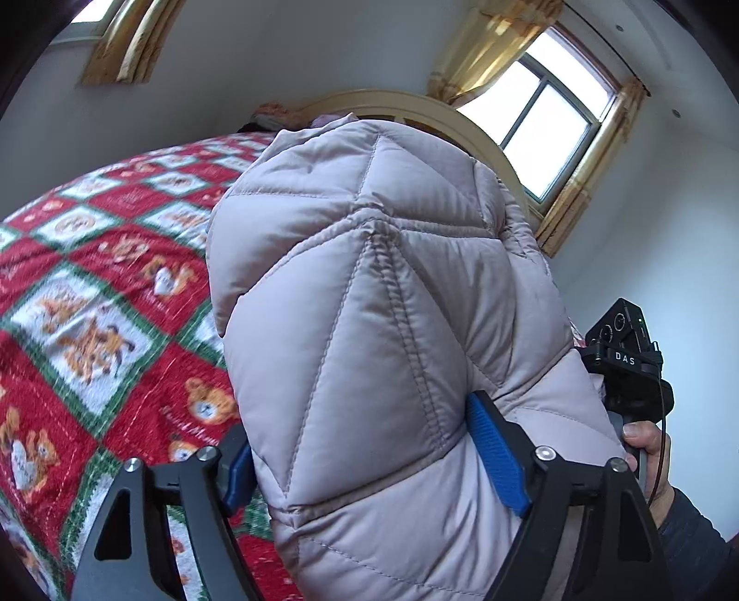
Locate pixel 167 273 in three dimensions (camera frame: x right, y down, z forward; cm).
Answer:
(-18.1, -3.9, 20.4)

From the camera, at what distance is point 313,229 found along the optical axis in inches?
3.44

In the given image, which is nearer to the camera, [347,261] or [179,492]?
[179,492]

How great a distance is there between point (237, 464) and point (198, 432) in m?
0.10

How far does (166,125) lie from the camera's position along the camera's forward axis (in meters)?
0.96

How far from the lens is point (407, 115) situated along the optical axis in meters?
1.44

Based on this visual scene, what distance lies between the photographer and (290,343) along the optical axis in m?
0.08

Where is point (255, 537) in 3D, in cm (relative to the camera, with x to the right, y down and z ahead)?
(-6.0, 11.4, 10.4)

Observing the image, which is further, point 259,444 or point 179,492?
point 259,444

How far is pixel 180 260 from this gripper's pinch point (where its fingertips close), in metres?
0.22

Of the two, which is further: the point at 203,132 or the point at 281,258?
the point at 203,132

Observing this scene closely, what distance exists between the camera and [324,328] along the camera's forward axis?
7.8 centimetres

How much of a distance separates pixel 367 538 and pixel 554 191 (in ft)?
7.69

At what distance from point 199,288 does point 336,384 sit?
0.20m

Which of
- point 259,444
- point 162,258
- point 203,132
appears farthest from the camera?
point 203,132

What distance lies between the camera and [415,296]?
8.8 centimetres

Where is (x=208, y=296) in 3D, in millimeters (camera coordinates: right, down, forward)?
(-137, -17, 213)

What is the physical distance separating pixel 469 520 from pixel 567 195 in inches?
86.48

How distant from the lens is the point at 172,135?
1.06 metres

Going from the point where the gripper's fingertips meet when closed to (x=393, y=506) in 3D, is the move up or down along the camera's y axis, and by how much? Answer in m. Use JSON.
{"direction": "down", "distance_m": 0.019}

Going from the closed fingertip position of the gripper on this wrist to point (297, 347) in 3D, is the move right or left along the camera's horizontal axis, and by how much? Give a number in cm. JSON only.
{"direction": "left", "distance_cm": 2.0}

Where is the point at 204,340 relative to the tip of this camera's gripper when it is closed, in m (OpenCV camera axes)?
(-0.122, -0.017, 0.052)

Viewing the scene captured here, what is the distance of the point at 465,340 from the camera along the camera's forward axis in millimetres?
101

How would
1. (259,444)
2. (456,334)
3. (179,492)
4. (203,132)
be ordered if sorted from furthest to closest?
(203,132), (456,334), (259,444), (179,492)

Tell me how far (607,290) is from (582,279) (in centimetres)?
31.7

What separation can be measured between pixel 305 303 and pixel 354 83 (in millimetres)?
1974

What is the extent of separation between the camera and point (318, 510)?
0.07 m
